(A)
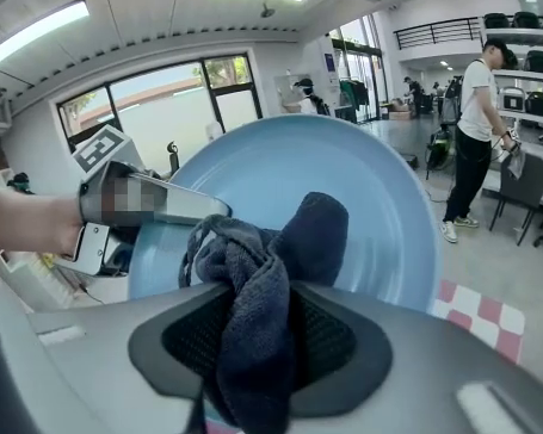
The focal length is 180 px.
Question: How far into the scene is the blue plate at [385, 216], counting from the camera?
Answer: 0.11 metres

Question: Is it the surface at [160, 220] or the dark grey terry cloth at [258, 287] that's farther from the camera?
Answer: the surface at [160, 220]

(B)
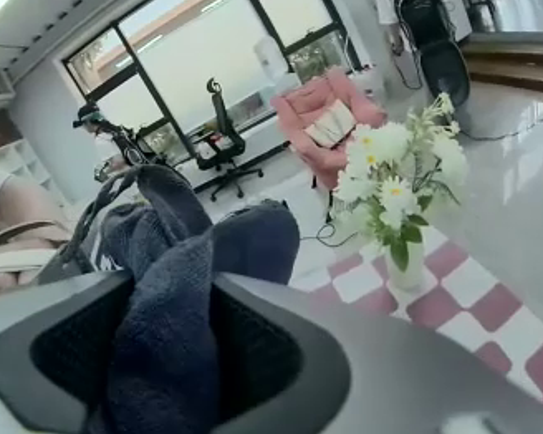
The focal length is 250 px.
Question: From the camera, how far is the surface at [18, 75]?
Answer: 1.77 metres

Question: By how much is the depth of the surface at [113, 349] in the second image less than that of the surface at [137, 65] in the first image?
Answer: 1.67 metres

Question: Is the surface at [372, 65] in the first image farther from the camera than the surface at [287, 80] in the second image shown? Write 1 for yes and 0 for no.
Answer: 1

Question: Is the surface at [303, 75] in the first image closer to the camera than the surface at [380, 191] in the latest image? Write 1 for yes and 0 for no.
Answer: 0

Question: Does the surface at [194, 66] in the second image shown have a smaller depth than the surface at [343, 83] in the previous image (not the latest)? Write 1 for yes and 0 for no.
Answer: 1

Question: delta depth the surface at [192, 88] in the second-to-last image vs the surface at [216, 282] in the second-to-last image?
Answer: 2.41 metres

